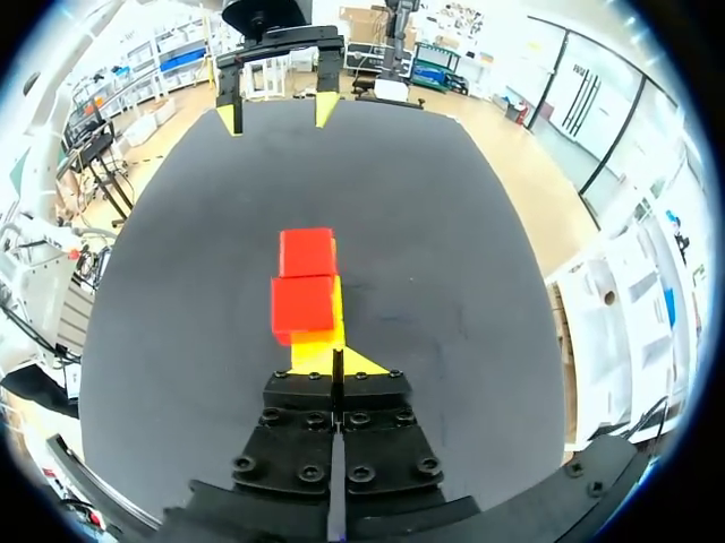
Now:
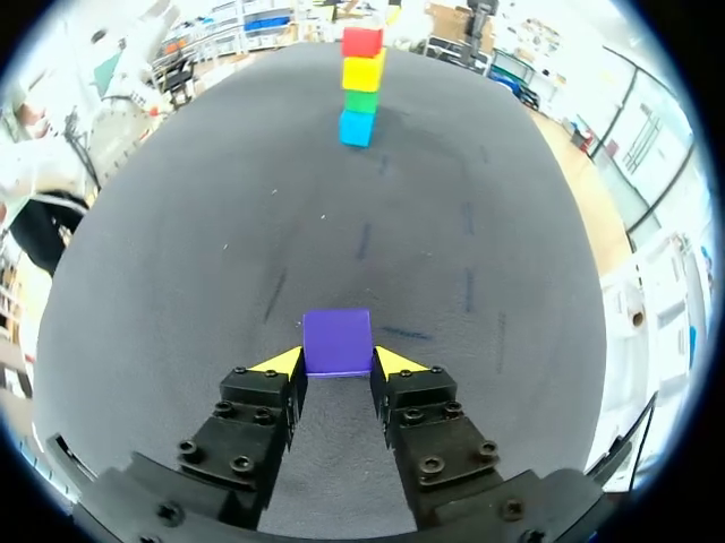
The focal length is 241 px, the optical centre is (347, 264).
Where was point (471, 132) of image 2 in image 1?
[444, 279]
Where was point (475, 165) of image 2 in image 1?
[452, 350]
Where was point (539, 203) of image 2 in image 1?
[515, 352]
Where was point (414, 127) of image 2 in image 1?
[380, 314]
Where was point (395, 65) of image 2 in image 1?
[329, 140]
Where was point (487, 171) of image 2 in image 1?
[465, 350]
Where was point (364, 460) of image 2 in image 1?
out of view
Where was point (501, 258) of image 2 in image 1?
[473, 450]
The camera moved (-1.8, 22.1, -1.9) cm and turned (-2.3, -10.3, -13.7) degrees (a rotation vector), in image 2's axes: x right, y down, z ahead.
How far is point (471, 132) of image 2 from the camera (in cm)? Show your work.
In image 1: (444, 279)
Lens distortion: too large to triangulate
Depth by eye ≈ 26.1 cm
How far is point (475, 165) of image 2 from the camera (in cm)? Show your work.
In image 1: (452, 350)
Lens distortion: too large to triangulate
Depth by eye ≈ 22.4 cm
